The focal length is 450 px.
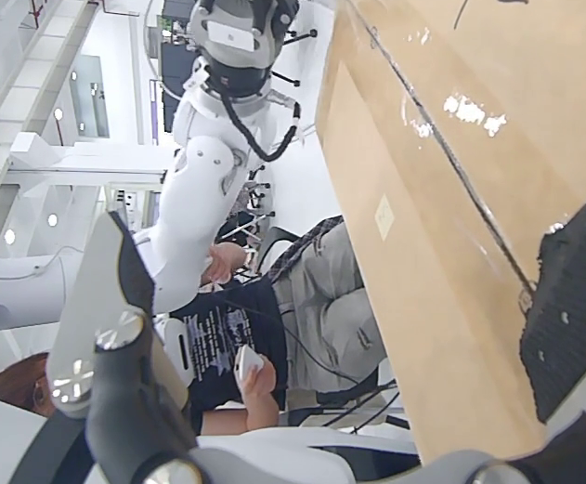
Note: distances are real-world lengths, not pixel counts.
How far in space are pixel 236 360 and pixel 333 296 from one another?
0.862 feet

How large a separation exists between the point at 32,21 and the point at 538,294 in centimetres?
752.8

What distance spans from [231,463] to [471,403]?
0.119 m

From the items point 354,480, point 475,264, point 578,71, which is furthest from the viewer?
point 354,480

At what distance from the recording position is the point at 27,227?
5.544 meters

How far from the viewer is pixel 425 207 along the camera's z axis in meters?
0.183

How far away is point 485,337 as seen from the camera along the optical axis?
0.481 ft

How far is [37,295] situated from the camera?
0.588 meters

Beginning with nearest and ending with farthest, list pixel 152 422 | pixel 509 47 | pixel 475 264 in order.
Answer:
pixel 152 422, pixel 509 47, pixel 475 264

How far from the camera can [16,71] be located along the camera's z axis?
5.876 m

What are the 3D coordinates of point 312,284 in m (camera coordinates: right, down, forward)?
(0.044, 0.109, 1.125)

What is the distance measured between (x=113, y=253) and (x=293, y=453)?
511mm

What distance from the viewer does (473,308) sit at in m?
0.152

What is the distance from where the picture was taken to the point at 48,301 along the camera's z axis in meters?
0.594

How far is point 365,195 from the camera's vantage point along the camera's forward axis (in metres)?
0.254

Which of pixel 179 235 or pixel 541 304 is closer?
pixel 541 304

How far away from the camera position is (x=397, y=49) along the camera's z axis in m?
0.195

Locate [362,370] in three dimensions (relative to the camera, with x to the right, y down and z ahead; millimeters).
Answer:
(157, 299, 1047)

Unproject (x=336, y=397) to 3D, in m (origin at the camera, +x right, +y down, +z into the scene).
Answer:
(0.108, 0.401, 1.179)

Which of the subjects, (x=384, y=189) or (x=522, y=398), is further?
(x=384, y=189)

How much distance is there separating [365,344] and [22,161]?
18.844 ft

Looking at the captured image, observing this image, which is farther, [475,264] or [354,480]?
[354,480]

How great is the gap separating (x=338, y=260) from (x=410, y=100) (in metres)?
0.903
